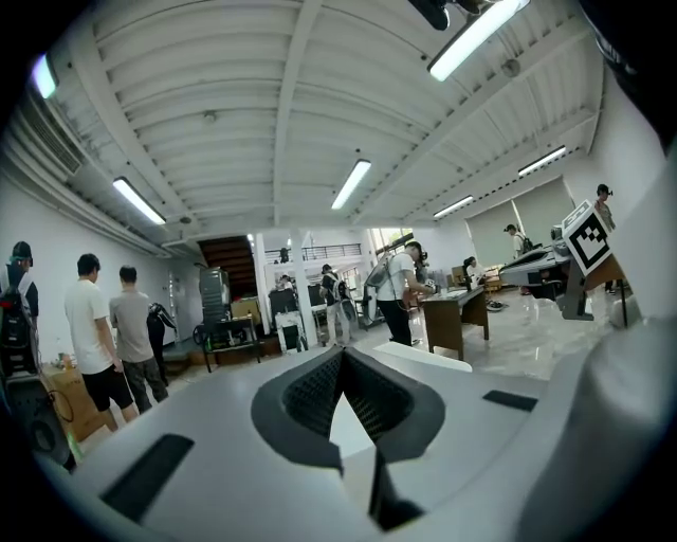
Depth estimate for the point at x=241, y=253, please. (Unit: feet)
11.7 feet

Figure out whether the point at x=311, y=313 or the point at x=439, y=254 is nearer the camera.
The point at x=311, y=313

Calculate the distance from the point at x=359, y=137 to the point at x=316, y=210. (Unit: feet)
6.1 feet

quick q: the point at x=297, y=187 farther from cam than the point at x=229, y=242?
No

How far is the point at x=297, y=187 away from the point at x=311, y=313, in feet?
7.7 feet

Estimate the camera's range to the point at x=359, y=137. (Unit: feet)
5.2 feet

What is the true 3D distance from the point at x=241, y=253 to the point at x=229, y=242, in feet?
1.4 feet

